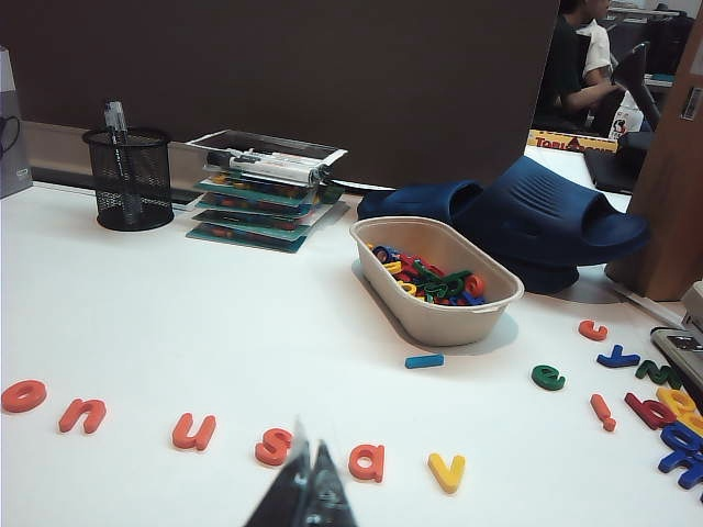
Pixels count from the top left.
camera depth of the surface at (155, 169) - 57.2 centimetres
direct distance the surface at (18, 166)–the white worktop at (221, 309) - 40.9 centimetres
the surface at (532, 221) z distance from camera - 49.4 centimetres
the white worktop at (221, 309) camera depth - 44.1 centimetres
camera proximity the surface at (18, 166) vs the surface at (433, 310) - the surface at (433, 310)
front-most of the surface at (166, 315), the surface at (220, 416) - the surface at (220, 416)
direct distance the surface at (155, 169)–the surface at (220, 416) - 35.1 centimetres
